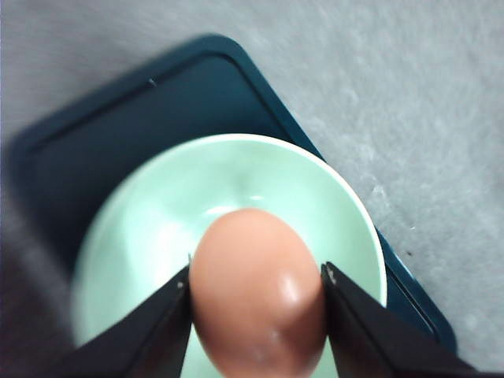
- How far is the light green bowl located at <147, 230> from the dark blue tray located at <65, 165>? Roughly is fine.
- about 70 mm
